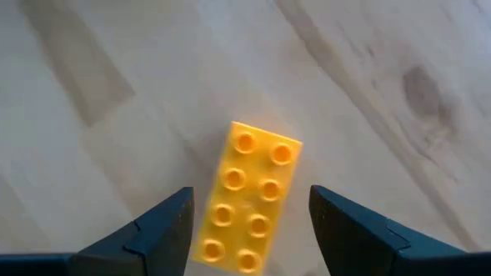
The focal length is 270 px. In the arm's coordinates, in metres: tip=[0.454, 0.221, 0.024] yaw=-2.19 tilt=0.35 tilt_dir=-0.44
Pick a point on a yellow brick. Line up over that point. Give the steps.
Yellow brick: pixel (248, 180)
Where the gripper would land: (255, 194)
Offset right in the picture ≈ -0.003 m
Offset up in the picture ≈ 0.006 m
Picture right, in the arm's axes = (cos(yaw), sin(yaw)) = (cos(-2.19), sin(-2.19)) = (-0.580, -0.814)
Picture up, in the arm's axes = (-sin(yaw), cos(yaw)) = (0.814, -0.580)
Move = offset right * picture right + offset up * picture up = -0.003 * (-0.580, -0.814) + 0.006 * (0.814, -0.580) = (0.007, -0.001) m
Target = tip + move = (0.454, 0.221) + (0.007, -0.001) = (0.461, 0.220) m
Length of the move = sqrt(0.007^2 + (-0.001)^2) = 0.007 m
Already lined up (within 0.02 m)? 0.007 < 0.02, so yes
